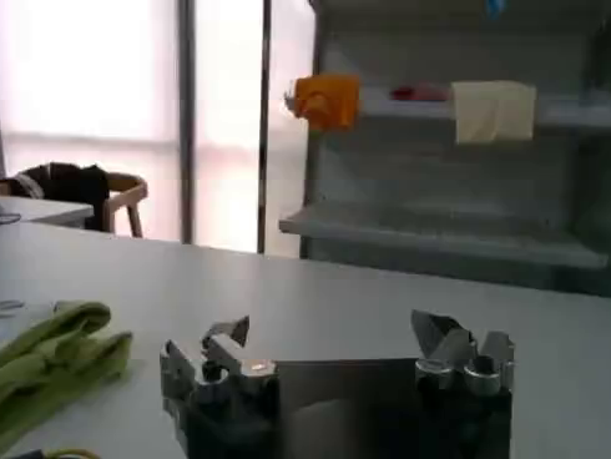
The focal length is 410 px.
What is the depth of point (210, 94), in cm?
188.8
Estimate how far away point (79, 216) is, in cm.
98.5
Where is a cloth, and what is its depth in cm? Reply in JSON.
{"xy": [491, 104], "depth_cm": 105.6}
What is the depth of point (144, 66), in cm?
196.7
